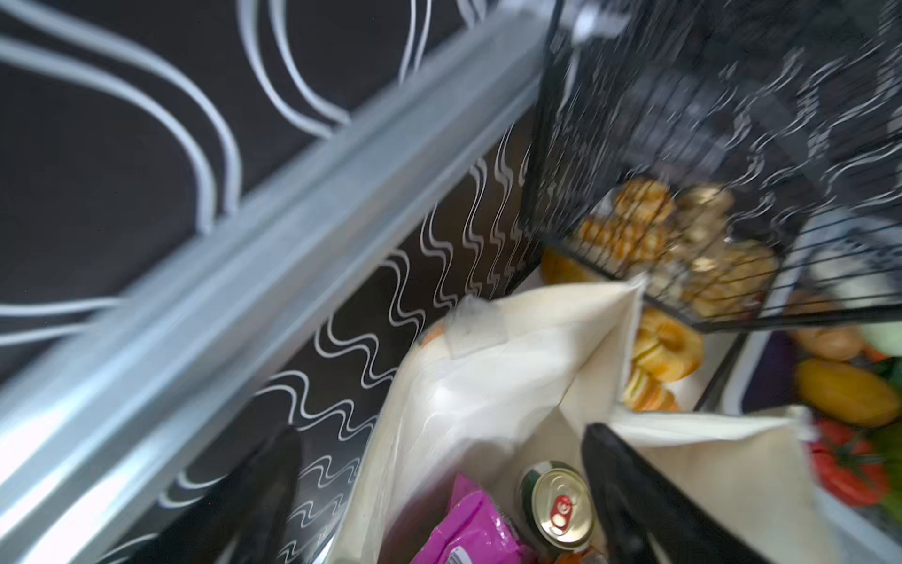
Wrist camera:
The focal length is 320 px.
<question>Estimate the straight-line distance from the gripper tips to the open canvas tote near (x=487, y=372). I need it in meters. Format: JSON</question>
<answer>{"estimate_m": 0.114}</answer>
